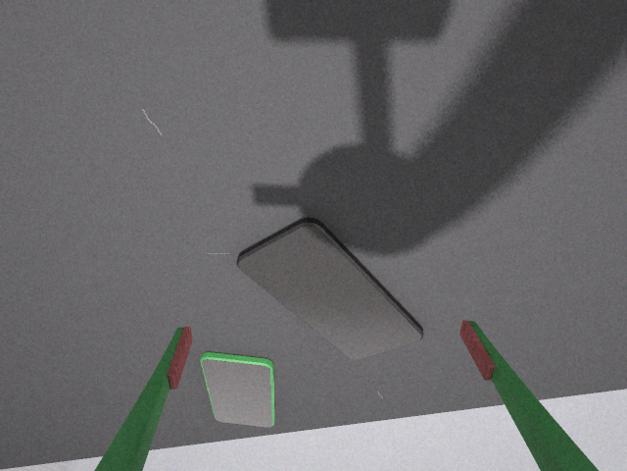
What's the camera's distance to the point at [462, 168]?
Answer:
23.9 centimeters
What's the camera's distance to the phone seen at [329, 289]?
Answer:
31.2 centimeters
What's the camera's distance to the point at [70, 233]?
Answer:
30.7 centimeters
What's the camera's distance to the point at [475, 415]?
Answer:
212.6 centimeters
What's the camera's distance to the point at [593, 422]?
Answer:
206.2 centimeters
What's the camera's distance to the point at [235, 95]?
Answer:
22.1 centimeters
